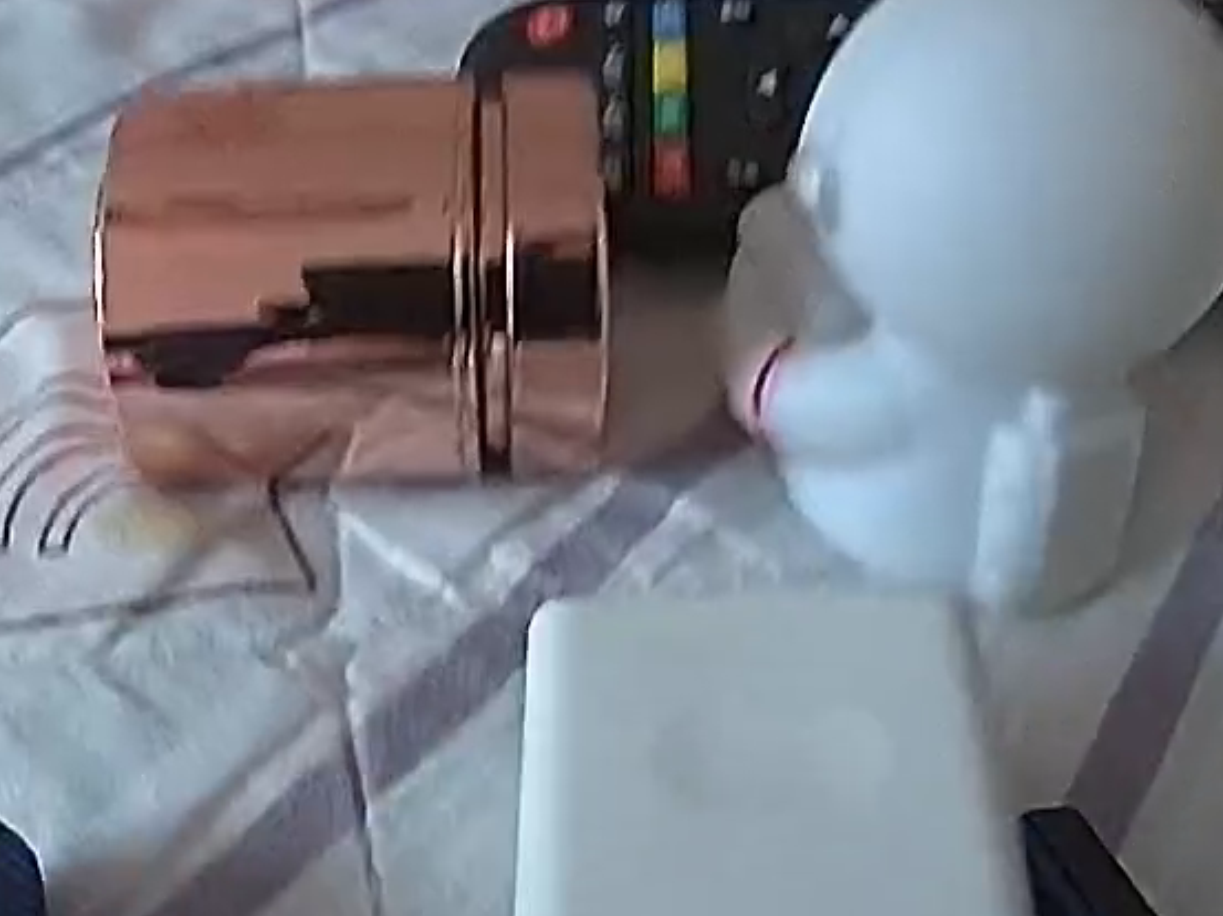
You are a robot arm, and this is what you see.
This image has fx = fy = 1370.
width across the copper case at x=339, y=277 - 5.2 centimeters
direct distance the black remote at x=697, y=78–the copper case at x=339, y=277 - 7.3 centimeters
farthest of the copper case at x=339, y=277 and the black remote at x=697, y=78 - the black remote
